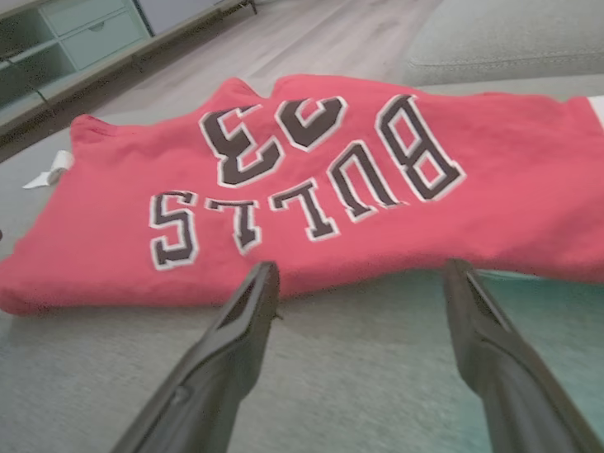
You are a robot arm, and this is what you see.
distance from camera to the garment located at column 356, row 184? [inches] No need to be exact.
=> 8
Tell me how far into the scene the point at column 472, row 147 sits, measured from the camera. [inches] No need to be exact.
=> 7
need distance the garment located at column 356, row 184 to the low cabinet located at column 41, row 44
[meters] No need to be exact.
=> 2.17
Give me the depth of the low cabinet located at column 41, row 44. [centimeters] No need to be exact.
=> 189
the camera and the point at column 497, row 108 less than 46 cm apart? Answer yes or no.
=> yes
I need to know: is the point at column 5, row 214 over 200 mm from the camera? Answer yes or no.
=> yes
